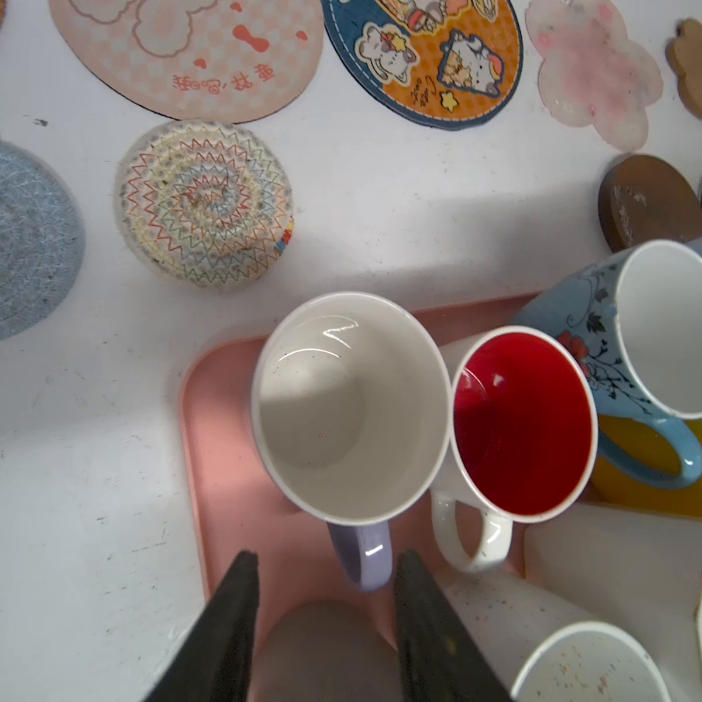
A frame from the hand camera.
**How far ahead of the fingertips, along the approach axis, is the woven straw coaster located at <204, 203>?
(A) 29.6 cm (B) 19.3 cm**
B

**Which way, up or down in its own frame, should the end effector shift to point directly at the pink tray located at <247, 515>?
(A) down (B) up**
A

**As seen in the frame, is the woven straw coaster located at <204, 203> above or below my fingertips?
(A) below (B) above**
B

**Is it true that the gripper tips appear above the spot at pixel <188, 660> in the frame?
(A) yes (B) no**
A

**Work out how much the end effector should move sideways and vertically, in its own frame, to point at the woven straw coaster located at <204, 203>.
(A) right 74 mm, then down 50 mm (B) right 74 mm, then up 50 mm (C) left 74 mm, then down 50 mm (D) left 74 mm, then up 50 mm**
D

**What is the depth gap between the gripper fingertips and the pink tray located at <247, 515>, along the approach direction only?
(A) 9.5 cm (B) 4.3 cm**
A

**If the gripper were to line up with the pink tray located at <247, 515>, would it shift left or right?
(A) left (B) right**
A

